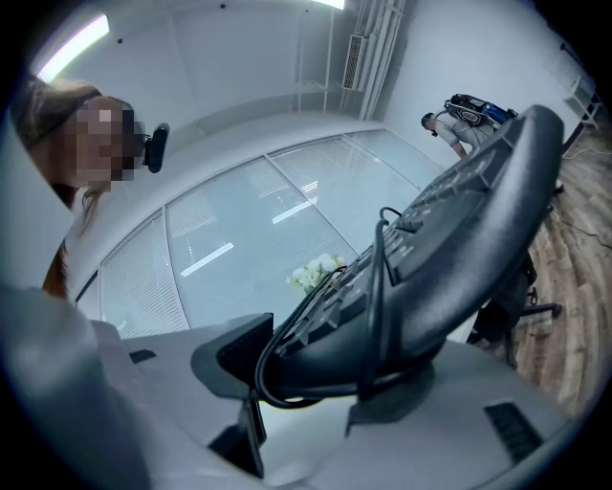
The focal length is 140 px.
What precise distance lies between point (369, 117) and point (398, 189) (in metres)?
0.961

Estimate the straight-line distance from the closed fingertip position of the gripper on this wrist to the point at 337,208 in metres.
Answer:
0.766

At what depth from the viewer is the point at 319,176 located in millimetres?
871

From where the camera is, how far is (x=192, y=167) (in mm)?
833

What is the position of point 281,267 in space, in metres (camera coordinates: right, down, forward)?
(-0.133, 0.104, 0.664)

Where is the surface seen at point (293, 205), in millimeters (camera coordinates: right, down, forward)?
(-94, -223, 781)

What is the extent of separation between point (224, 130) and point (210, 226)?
0.983 metres

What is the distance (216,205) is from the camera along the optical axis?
736 mm

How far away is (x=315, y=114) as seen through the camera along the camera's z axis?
111.6 centimetres

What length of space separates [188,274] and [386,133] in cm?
188.0

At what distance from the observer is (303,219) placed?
0.753 meters

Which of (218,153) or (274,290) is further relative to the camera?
(218,153)

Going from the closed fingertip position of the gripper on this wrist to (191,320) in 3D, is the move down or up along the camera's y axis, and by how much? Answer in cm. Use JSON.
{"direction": "down", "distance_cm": 30.9}

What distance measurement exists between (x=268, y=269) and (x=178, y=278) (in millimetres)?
495

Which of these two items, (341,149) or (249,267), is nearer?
(249,267)

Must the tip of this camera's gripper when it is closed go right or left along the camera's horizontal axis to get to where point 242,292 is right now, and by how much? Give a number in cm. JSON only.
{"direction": "left", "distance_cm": 30.2}

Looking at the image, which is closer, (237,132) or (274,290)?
(274,290)

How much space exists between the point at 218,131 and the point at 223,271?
1255mm

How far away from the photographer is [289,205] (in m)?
0.778

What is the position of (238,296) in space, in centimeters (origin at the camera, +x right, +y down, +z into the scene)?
(-32.6, 23.2, 59.8)

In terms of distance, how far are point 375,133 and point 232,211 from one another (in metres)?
1.364

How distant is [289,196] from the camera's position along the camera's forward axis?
0.798 metres

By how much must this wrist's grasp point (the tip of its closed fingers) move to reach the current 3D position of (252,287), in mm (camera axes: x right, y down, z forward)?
(-253, 140, 512)

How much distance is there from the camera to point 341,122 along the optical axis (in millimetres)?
1090

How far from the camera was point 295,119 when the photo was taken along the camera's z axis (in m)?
1.069
